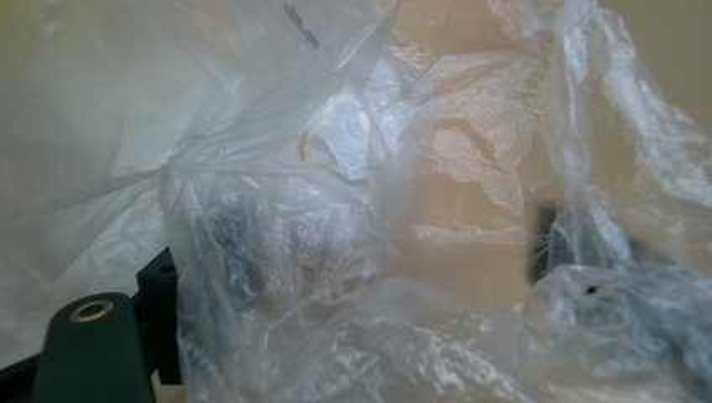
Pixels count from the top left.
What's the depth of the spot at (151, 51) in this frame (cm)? 14.9 centimeters
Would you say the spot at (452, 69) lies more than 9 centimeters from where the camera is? yep
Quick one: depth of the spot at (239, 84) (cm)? 15.1 centimeters
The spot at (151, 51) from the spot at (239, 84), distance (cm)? 3.8 centimeters
